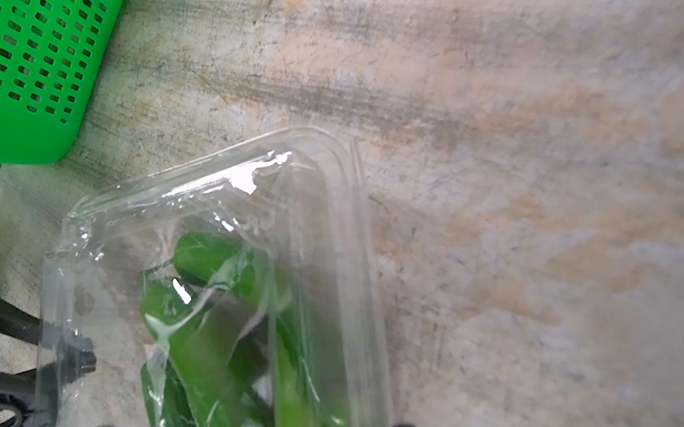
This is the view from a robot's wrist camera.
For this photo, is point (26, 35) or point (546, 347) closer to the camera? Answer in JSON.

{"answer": "point (546, 347)"}

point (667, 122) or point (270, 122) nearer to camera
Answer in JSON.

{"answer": "point (667, 122)"}

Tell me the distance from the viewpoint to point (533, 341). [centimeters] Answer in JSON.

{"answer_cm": 15}

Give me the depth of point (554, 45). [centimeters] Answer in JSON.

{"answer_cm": 16}

